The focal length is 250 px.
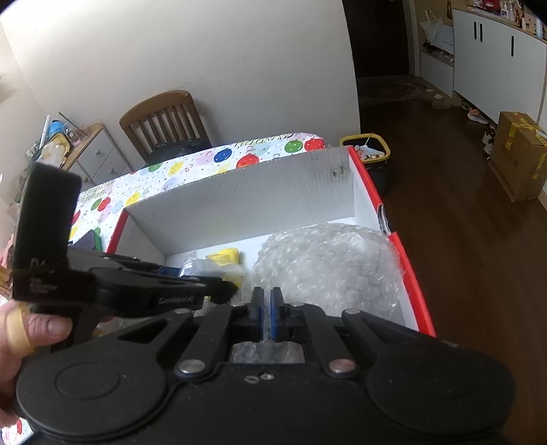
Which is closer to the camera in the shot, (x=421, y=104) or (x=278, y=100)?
(x=278, y=100)

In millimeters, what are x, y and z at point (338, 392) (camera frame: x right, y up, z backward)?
(15, -35, -47)

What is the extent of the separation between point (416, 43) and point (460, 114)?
0.96m

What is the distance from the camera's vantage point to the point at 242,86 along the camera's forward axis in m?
1.02

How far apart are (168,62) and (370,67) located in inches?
87.71

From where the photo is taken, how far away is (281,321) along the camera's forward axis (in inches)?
3.84

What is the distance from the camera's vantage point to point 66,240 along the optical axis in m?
0.12

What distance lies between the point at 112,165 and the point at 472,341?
1890 mm

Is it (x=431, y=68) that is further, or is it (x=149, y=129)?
(x=431, y=68)

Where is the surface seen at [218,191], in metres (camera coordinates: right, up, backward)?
(-0.056, 0.048, -0.281)

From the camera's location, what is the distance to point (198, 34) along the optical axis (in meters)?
0.81

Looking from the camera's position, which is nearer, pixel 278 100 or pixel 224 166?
pixel 224 166

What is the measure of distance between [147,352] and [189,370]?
1.5 centimetres

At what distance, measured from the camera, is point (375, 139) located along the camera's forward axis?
3.813 feet

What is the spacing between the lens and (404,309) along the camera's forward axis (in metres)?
0.14

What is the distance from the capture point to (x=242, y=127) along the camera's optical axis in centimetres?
119.4

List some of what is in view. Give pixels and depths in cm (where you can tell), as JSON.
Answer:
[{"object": "bubble wrap", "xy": [328, 260]}, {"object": "yellow-rimmed bin", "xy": [373, 144], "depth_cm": 117.5}]

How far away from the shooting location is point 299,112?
44.73 inches
